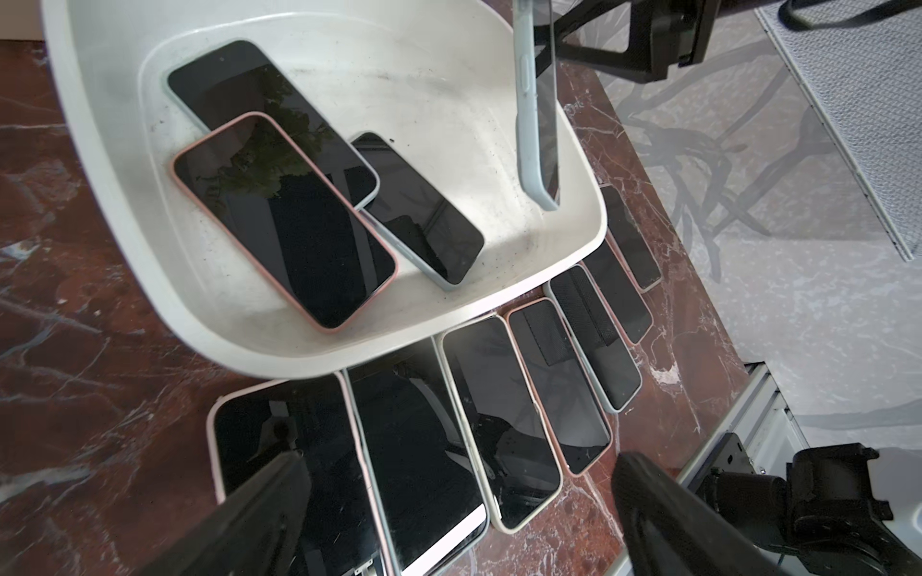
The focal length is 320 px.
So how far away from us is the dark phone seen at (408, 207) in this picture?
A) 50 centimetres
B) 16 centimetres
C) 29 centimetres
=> C) 29 centimetres
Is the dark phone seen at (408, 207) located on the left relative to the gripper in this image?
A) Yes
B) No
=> A) Yes
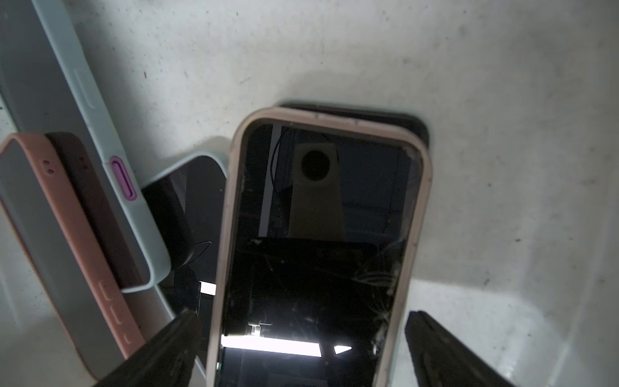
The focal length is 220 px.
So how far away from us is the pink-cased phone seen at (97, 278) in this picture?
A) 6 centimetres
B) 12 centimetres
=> B) 12 centimetres
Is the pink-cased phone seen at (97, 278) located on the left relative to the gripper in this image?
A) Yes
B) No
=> A) Yes
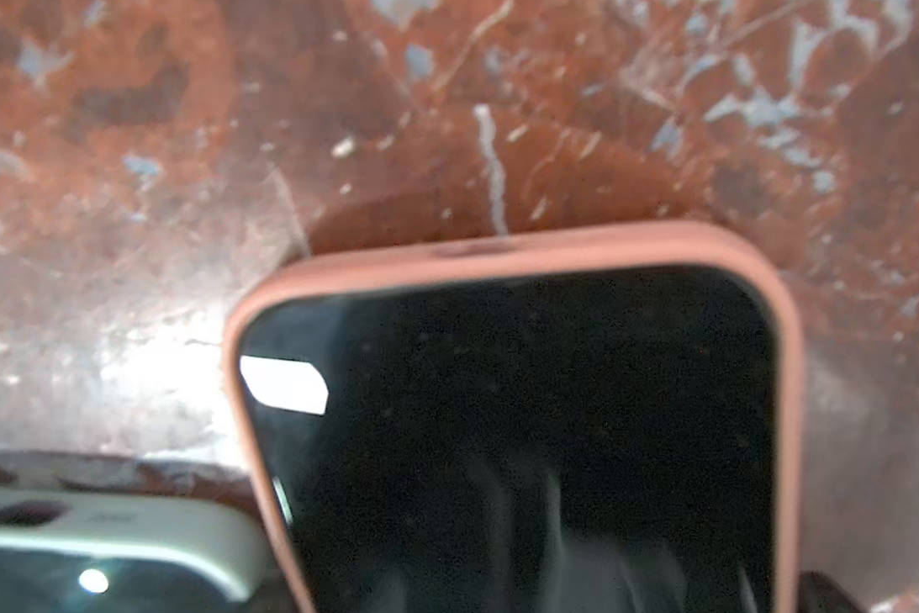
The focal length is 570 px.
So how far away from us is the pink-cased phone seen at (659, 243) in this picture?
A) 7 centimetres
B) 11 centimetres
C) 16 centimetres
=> A) 7 centimetres
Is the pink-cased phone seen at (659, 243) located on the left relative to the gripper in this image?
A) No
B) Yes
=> A) No
